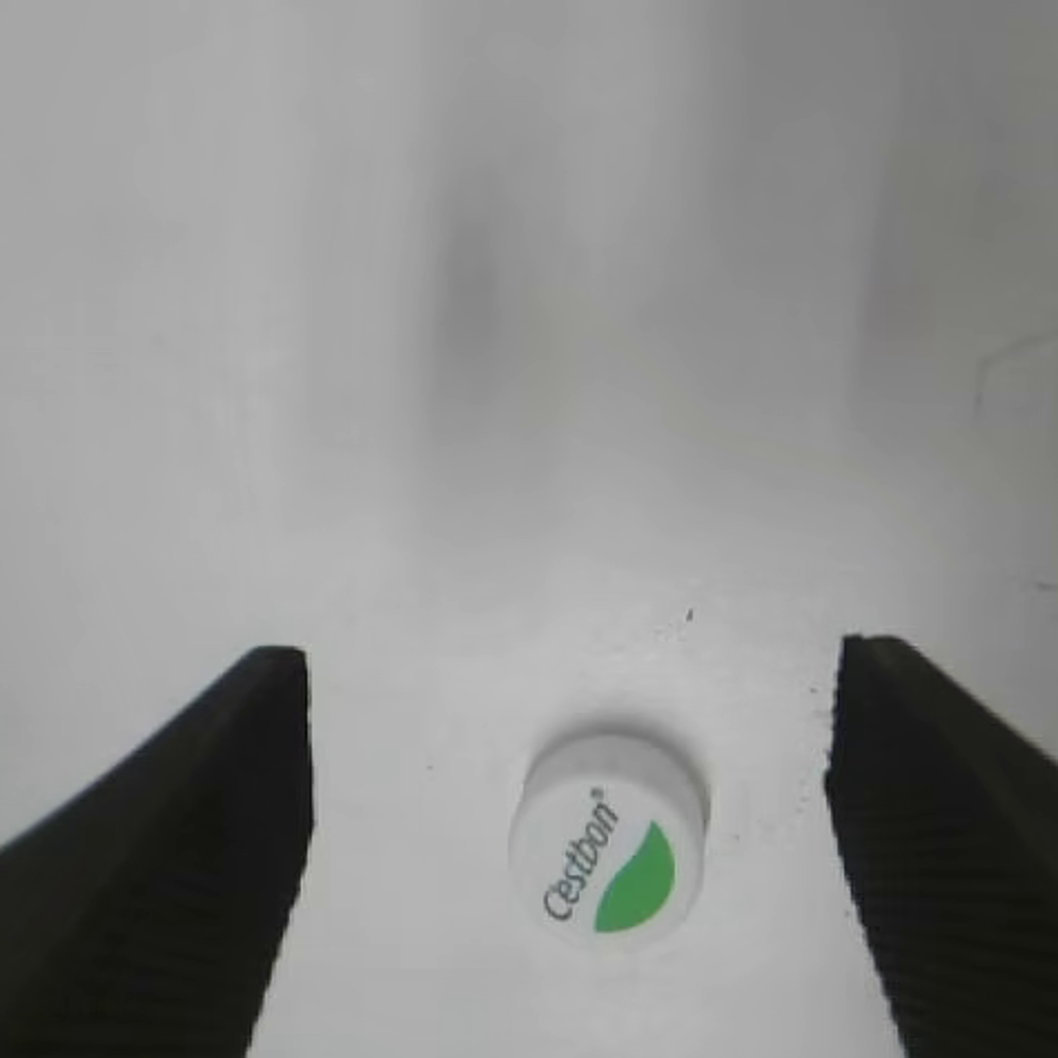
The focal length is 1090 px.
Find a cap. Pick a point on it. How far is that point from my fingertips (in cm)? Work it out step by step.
Where the fingertips would meet: at (573, 723), depth ≈ 12.1 cm
Cap: at (609, 865), depth ≈ 17.6 cm
Ahead = object depth - fingertip depth = 17.6 - 12.1 = 5.5 cm
Right of the fingertips ≈ 0.5 cm
Down from the fingertips ≈ 3.4 cm
Total distance = sqrt(ahead^2 + right^2 + down^2) = sqrt(5.5^2 + 0.5^2 + 3.4^2) = 6.5 cm
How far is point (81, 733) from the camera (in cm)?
19.5
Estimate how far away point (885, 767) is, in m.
0.102
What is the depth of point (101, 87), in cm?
16.7
